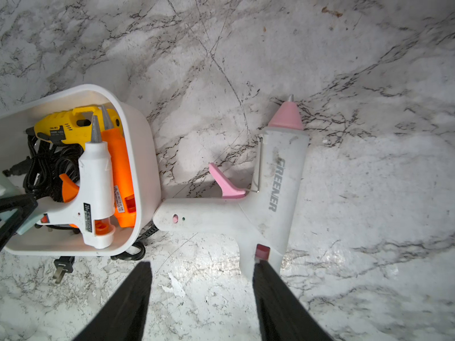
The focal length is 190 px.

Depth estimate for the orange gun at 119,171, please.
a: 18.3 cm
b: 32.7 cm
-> a
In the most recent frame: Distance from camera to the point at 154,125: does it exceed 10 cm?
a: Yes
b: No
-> a
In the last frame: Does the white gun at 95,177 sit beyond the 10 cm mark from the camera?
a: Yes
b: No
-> a
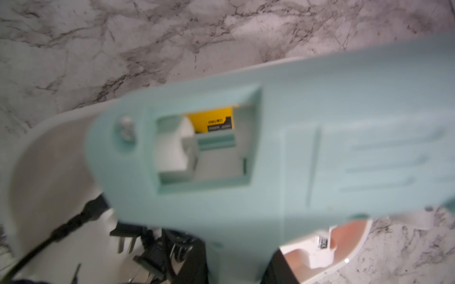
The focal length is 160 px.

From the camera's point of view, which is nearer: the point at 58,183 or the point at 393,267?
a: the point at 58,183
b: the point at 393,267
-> a
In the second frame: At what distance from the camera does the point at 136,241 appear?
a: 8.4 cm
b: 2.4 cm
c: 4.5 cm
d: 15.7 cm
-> d
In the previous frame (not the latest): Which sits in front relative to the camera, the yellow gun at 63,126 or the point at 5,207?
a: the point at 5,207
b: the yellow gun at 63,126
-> a
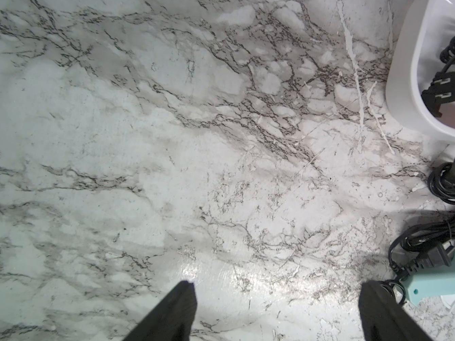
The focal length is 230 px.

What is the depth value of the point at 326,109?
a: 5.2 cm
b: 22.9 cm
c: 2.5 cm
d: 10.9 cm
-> b
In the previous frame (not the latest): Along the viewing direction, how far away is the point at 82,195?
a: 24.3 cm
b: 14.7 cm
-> b
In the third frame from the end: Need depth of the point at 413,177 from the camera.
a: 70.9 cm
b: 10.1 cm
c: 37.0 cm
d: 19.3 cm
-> d
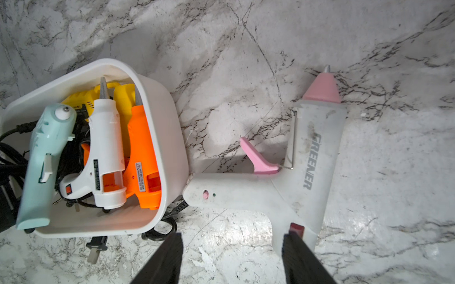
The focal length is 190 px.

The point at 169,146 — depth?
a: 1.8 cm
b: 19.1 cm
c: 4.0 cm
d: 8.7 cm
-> b
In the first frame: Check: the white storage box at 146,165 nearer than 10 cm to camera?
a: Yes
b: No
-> b
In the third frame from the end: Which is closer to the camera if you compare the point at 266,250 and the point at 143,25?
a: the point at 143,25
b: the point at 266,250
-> b
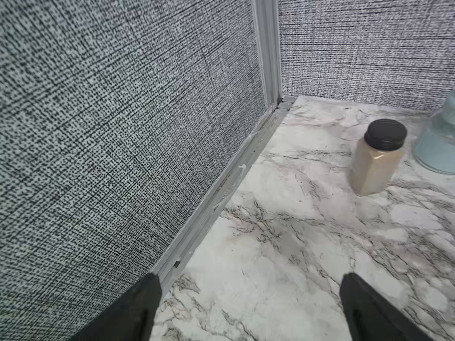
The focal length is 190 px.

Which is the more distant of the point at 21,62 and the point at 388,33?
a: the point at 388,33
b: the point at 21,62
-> a
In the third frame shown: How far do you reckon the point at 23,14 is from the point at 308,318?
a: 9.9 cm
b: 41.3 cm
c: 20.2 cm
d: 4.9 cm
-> b
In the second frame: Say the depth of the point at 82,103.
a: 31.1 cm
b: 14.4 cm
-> b
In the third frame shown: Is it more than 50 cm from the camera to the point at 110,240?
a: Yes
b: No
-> b
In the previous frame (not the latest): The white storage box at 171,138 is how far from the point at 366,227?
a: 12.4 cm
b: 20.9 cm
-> b
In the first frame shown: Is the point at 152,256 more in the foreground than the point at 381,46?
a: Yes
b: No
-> b
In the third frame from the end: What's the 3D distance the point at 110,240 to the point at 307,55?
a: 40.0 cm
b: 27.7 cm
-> b
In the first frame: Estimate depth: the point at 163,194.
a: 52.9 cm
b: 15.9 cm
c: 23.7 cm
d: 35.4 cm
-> c
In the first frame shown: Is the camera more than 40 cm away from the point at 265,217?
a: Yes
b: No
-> b
